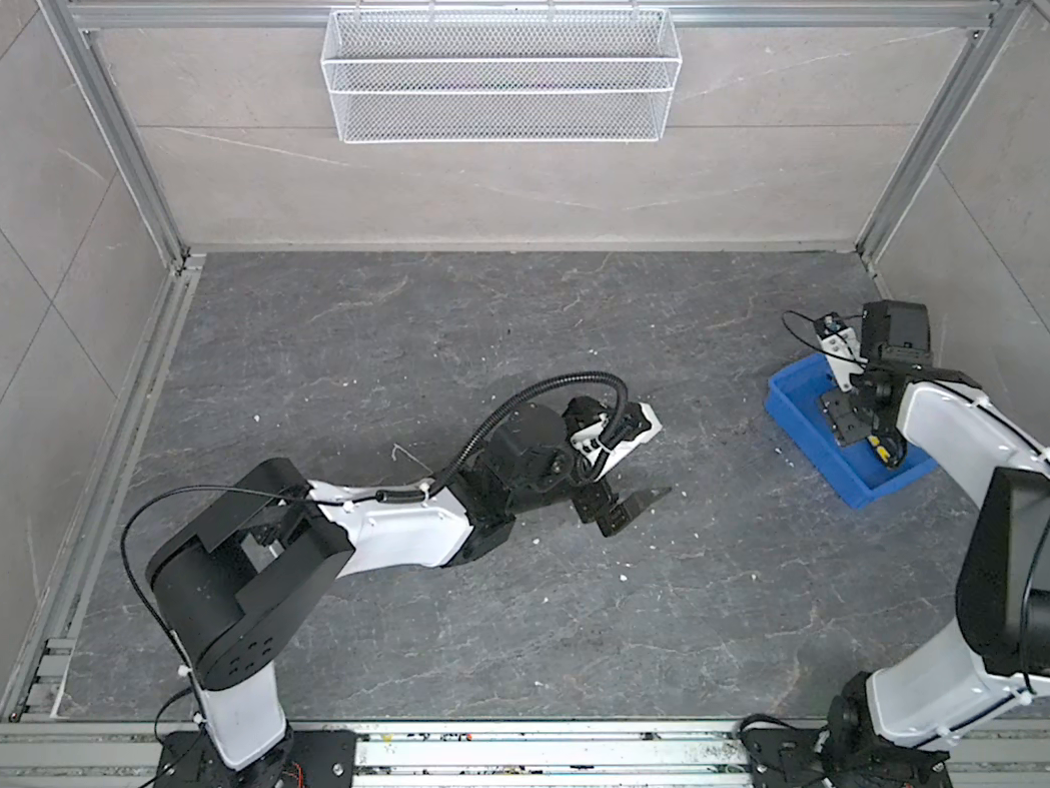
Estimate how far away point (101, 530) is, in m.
0.939
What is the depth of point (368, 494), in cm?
54.9
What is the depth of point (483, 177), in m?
1.164
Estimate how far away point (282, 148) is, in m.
1.118
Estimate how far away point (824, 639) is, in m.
0.837
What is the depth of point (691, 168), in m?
1.146
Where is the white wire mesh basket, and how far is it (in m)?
(382, 87), 0.959 m
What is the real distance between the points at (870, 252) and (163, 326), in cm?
119.8
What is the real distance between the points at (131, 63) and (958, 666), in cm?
113.9
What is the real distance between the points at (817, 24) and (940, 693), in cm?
79.1
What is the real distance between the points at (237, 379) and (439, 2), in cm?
59.8
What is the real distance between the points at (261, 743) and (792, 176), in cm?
105.4
